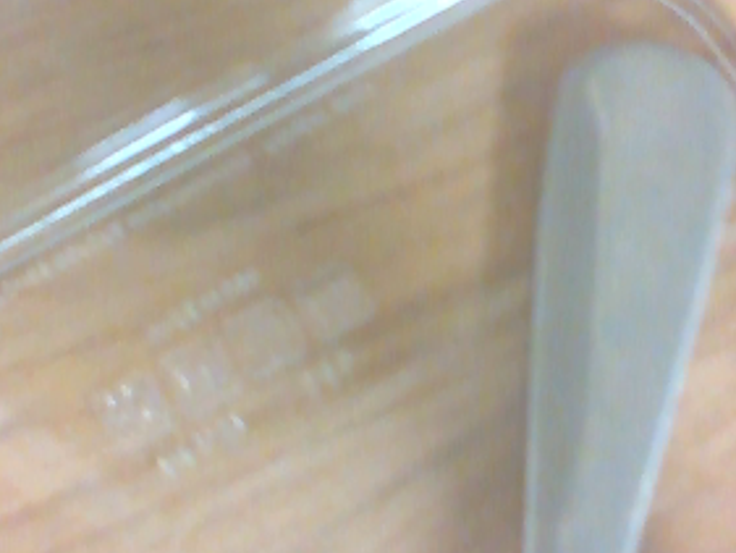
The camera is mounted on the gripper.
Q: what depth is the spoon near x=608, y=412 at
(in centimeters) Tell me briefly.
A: Approximately 18.7 cm.
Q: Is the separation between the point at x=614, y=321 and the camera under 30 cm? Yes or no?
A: yes
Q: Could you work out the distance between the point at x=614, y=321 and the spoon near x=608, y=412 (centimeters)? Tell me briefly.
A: Roughly 1.1 cm in a straight line.
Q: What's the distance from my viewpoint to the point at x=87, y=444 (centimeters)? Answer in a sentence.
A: It's roughly 18.7 cm from the lens.
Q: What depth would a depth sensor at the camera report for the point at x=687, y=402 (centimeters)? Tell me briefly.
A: Roughly 18.7 cm from the viewpoint.
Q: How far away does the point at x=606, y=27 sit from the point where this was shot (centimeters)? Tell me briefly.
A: Maybe 19.9 cm.
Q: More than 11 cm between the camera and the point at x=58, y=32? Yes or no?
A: yes
